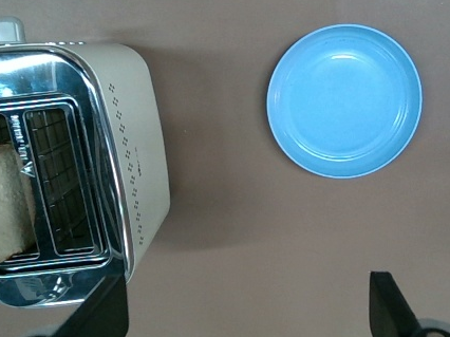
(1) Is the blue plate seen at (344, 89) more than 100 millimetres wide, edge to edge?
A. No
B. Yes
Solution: B
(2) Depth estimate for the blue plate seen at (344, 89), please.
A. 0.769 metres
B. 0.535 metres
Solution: B
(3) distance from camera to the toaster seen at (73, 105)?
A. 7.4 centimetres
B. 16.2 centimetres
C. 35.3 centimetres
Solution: C
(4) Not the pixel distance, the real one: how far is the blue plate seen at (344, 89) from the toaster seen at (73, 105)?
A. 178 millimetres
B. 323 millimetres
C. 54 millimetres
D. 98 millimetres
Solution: B
